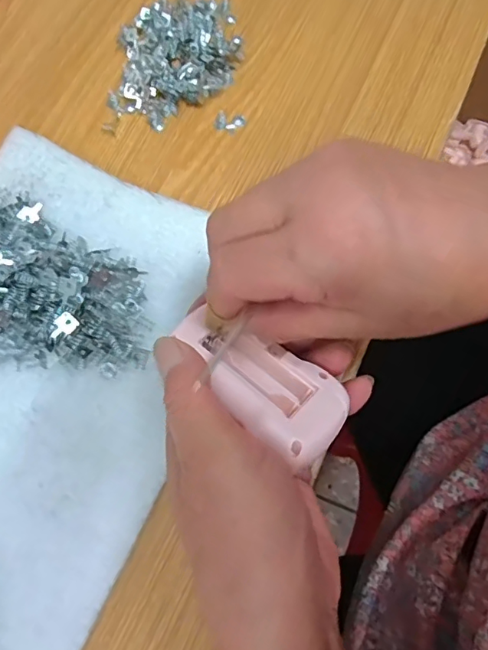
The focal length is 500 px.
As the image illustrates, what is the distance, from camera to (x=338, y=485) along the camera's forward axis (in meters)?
1.003

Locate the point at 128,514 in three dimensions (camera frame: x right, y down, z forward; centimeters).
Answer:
(-5.8, 9.4, 24.8)

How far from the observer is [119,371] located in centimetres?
26.4

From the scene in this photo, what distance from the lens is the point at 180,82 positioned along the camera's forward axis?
1.068ft

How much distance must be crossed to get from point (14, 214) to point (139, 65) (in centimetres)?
14.0

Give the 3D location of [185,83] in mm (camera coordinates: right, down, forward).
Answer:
(-39, -164, 326)

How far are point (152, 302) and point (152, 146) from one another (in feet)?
0.371

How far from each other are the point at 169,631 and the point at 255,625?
0.090 m

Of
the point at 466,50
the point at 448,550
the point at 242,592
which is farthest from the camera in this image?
the point at 466,50

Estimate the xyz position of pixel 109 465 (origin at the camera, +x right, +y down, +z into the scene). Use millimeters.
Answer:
(-69, 72, 254)

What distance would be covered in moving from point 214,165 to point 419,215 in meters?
0.172

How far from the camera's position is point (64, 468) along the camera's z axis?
254 millimetres

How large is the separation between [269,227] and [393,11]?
0.910ft

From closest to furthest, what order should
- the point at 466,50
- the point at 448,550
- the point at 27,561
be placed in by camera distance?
the point at 27,561 → the point at 448,550 → the point at 466,50

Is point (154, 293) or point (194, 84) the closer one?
point (154, 293)

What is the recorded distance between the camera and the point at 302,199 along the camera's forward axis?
0.182m

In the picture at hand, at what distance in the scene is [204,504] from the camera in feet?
0.594

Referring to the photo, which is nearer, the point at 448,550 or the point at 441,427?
the point at 448,550

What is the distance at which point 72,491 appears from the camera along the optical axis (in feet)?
0.820

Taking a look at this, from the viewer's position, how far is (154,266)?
0.285m

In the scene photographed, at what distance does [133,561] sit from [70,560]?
3.0 cm

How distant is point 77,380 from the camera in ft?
0.868
